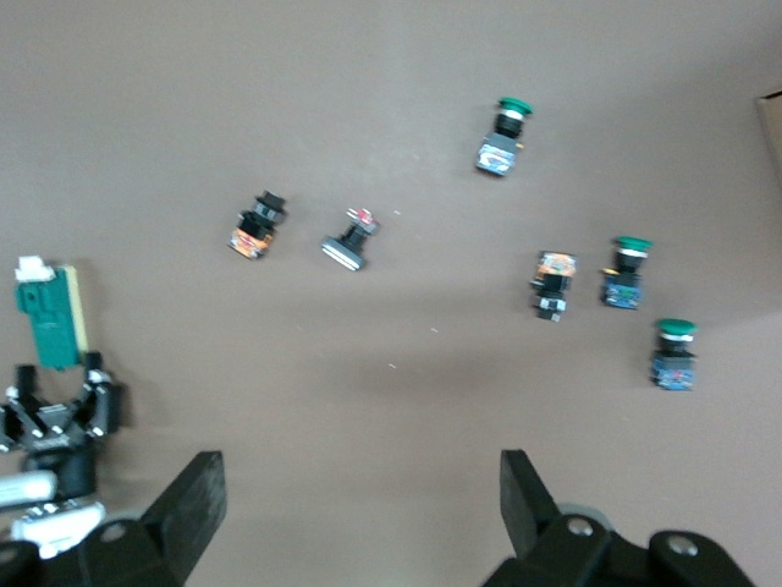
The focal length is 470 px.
How much length does the switch have? Tell me briefly.
Best guess, 5 inches.
